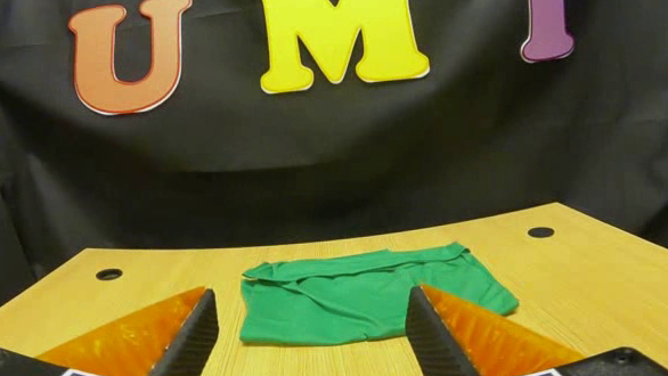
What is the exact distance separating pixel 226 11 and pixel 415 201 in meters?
0.60

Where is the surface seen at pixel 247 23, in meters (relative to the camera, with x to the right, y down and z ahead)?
(-0.174, -0.375, 0.654)

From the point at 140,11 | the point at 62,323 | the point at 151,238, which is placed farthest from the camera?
the point at 151,238

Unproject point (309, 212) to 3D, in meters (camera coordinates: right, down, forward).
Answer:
(-0.051, 0.059, 0.765)

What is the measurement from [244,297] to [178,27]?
1.987 ft

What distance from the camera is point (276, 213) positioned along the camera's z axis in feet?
2.50

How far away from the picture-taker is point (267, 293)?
0.53 meters

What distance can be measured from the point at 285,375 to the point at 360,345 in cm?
9.6

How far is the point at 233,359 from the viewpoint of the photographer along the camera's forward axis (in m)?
0.38

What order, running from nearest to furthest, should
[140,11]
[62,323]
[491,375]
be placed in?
[491,375] → [62,323] → [140,11]

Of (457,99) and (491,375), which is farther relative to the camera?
(457,99)

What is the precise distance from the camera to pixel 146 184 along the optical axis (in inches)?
28.84

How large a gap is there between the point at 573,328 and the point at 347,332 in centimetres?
27.6

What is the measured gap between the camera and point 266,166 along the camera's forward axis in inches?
28.45

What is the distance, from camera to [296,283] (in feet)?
1.83

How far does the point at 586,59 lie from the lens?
65.7cm

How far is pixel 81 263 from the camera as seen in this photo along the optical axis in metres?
0.64

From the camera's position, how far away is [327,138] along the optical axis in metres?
0.71

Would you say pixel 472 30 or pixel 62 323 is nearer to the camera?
pixel 62 323

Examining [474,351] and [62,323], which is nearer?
[474,351]

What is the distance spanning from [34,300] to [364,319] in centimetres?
55.6

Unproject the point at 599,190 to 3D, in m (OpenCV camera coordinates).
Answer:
(0.645, 0.039, 0.726)

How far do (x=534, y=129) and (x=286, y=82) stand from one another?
0.56 meters
